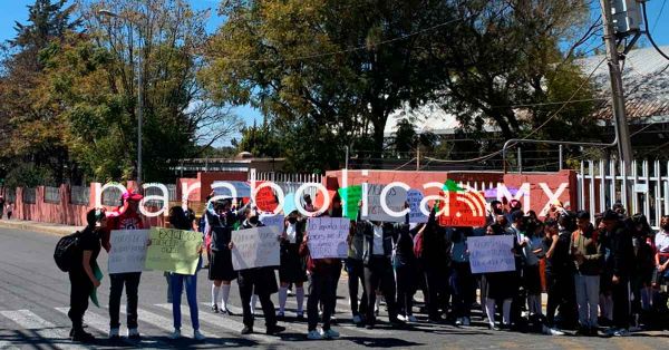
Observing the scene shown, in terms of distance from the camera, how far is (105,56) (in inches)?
1422

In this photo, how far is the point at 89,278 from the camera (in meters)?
9.22

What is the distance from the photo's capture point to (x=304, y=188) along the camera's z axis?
68.7 feet

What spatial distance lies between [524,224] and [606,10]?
5121 mm

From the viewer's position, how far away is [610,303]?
1120cm

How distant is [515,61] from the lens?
29906 mm

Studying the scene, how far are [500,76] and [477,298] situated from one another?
18511 mm

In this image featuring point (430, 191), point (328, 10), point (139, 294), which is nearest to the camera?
point (139, 294)

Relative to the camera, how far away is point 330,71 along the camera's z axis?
93.4 ft

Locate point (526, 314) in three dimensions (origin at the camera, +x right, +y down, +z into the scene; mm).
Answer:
(2972, 2163, 11953)

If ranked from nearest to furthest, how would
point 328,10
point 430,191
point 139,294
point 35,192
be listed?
1. point 139,294
2. point 430,191
3. point 328,10
4. point 35,192

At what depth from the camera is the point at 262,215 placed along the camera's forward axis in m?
12.8

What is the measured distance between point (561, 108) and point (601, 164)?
13.1 meters

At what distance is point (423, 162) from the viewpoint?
92.8 feet

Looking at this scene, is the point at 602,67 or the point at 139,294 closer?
the point at 139,294

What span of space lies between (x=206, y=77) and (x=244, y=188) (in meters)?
13.5

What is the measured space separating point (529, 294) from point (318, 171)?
19879 mm

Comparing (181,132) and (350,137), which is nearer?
(350,137)

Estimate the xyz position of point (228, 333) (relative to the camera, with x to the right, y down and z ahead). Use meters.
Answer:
(-1.38, 2.06, 10.04)

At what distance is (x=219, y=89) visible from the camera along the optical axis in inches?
1201

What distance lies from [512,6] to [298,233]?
20.9 meters

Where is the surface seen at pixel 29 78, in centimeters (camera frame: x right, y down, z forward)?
(-1729, -547, 4384)

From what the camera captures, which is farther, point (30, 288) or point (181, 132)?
point (181, 132)
